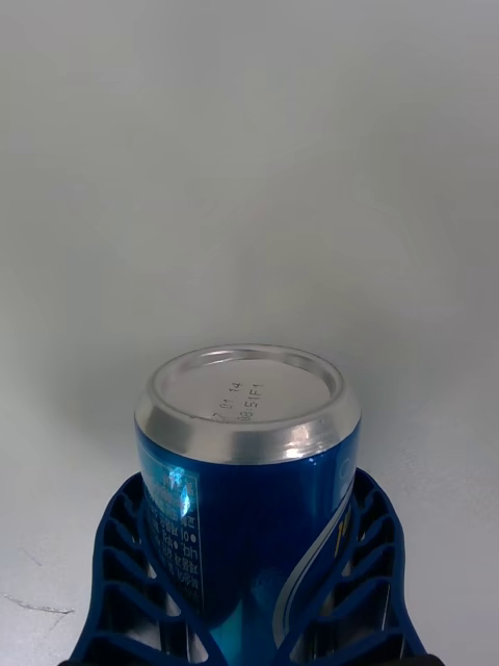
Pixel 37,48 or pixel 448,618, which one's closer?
Pixel 37,48.
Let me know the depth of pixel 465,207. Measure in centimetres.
About 11 cm.
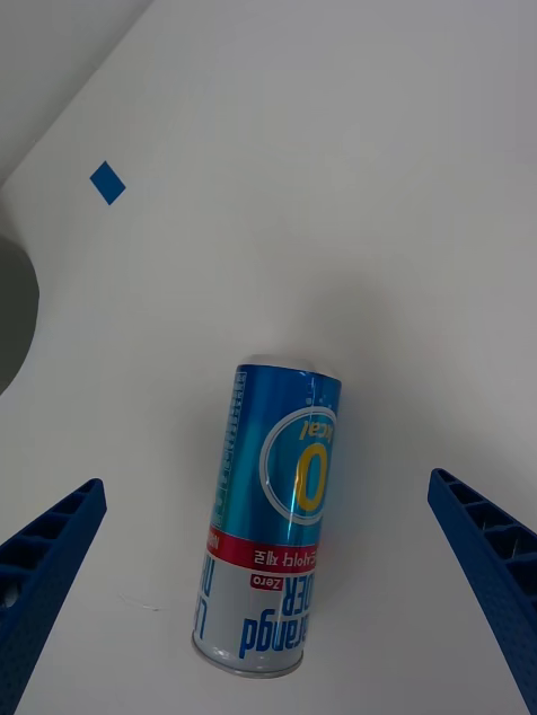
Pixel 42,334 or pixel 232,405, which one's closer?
Pixel 232,405.
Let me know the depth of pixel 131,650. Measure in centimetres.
About 25 cm.
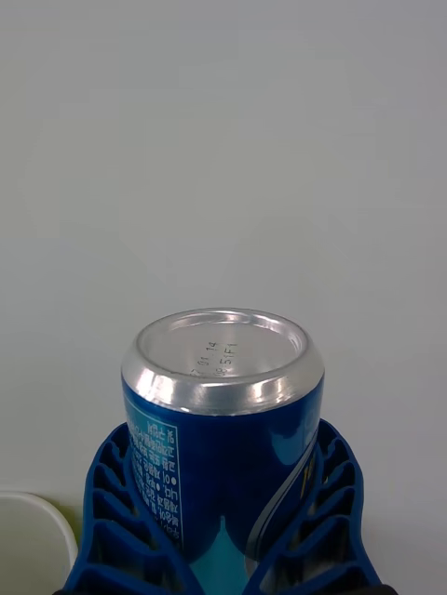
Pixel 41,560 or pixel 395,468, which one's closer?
Pixel 395,468.
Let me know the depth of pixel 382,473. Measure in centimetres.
About 25 cm.
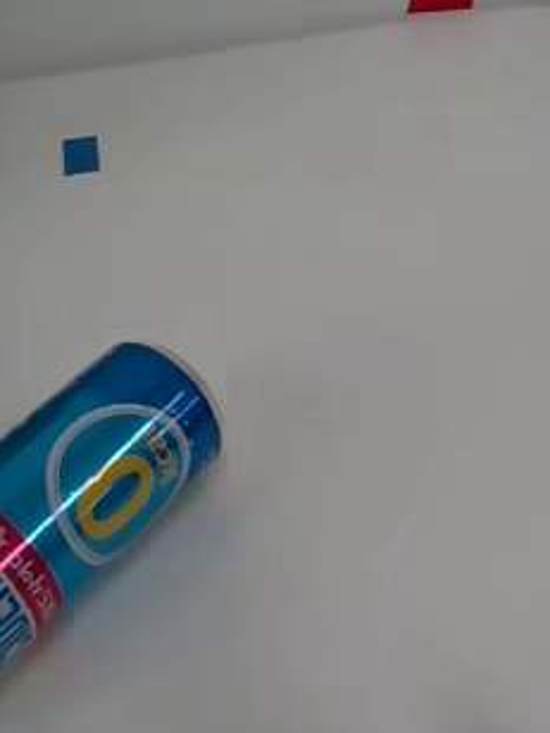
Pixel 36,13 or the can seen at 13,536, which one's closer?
The can seen at 13,536.
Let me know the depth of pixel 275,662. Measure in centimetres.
About 28 cm.
